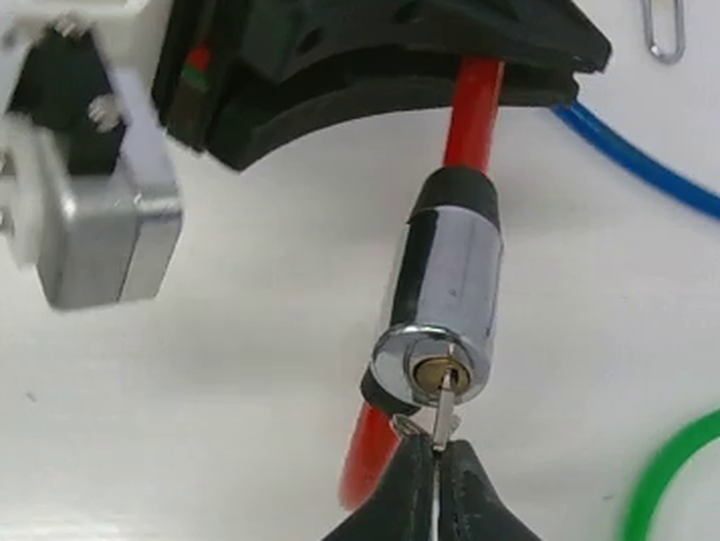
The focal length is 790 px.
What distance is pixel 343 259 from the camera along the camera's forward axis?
368 millimetres

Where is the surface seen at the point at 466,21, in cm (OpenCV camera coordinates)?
(2.9, -6.5, 21.5)

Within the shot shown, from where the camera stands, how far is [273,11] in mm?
179

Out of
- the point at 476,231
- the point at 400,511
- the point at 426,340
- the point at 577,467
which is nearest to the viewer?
the point at 400,511

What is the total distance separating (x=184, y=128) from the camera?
0.21m

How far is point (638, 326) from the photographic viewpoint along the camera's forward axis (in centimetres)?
38.0

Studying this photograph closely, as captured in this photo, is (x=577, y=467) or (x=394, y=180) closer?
(x=577, y=467)

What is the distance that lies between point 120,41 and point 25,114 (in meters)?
0.03

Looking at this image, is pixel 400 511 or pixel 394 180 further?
pixel 394 180

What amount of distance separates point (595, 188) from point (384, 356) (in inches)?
10.84

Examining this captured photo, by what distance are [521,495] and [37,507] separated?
0.654ft

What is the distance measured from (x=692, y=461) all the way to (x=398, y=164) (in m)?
0.20

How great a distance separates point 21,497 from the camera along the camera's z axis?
1.020ft

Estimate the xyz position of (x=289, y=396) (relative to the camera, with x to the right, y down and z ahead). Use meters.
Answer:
(-0.030, 0.054, 0.341)

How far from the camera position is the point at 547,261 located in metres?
0.38

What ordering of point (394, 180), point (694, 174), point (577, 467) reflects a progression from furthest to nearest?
point (694, 174) → point (394, 180) → point (577, 467)

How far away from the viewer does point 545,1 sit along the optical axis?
0.24 metres

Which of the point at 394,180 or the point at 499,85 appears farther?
the point at 394,180

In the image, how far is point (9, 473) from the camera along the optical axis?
313mm

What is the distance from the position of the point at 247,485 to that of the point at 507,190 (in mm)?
189

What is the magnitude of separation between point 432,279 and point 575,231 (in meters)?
0.25

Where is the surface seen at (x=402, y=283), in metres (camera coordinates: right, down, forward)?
(0.009, 0.003, 0.169)

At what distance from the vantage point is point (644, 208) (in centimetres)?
40.5
